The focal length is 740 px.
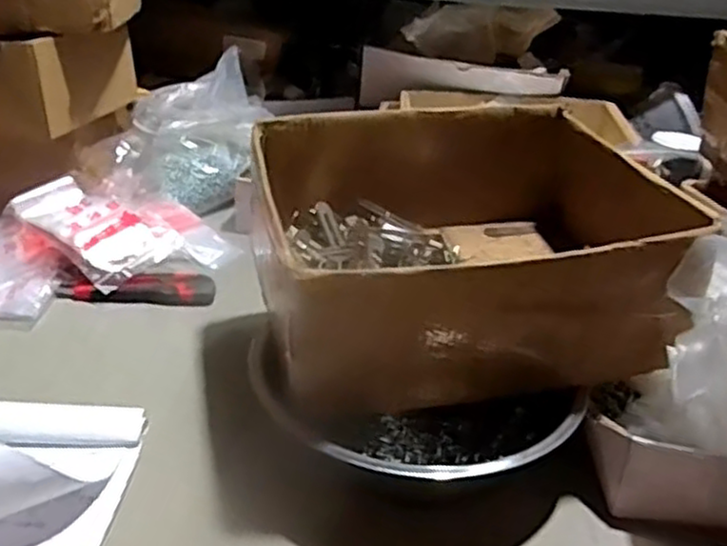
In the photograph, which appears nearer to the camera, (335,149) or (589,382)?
(589,382)

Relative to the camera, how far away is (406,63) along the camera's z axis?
0.992 meters

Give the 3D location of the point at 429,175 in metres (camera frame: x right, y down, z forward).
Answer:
(0.063, -0.093, 0.706)

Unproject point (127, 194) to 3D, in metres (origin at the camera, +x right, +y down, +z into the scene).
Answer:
(-0.274, -0.090, 0.856)

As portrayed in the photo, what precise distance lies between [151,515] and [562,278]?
1.022 feet

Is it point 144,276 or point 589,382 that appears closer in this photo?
point 589,382

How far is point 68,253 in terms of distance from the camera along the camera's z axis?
0.731 metres

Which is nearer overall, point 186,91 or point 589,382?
point 589,382

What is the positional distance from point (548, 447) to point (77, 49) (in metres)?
0.608

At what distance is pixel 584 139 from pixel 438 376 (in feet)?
0.929

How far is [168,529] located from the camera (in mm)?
483

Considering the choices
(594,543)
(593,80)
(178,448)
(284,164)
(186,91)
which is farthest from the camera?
(593,80)

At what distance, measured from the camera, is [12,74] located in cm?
73.1

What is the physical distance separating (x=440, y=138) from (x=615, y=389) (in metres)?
0.272

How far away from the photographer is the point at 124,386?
23.88 inches

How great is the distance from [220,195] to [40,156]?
21.3 centimetres

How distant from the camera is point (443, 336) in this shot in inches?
18.95

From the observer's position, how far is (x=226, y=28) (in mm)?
1039

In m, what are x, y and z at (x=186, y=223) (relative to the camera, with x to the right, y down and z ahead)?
(-0.201, -0.056, 0.841)

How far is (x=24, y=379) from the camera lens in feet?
2.002

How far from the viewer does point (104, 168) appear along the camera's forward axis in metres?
0.873

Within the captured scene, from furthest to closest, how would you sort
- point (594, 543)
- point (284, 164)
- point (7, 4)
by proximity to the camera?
point (7, 4) > point (284, 164) > point (594, 543)

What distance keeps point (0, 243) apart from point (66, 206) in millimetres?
74
